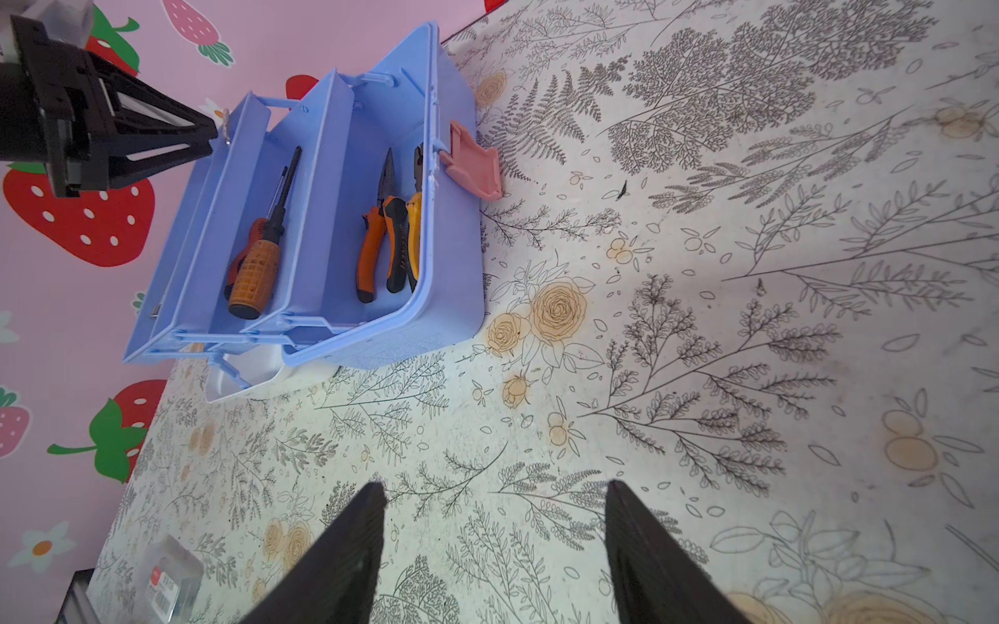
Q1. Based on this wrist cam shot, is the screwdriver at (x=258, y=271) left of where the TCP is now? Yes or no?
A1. yes

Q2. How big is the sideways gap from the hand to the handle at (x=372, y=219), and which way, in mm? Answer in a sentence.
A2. Laterally, the handle at (x=372, y=219) lies away from the gripper tips by 118 mm to the left.

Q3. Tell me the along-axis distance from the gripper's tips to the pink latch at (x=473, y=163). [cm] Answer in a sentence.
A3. To be level with the pink latch at (x=473, y=163), the gripper must still advance 23.8 cm.

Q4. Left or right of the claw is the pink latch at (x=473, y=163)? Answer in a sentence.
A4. Relative to the gripper, the pink latch at (x=473, y=163) is on the left.

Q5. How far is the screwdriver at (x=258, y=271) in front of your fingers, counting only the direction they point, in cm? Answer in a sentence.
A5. The remaining forward travel before the fingers are even with the screwdriver at (x=258, y=271) is 20.7 cm.

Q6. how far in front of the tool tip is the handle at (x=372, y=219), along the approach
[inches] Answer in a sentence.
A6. The approach-axis offset between the TCP and the handle at (x=372, y=219) is 11.4 in.

